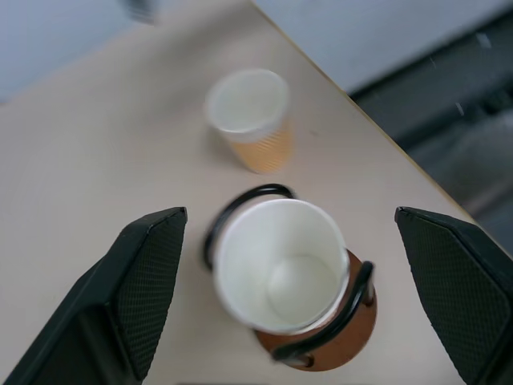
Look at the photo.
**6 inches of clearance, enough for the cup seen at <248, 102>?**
yes

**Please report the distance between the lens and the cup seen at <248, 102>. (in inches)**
That's 10.9 inches.

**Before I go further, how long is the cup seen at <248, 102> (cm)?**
My estimate is 9.4 centimetres.

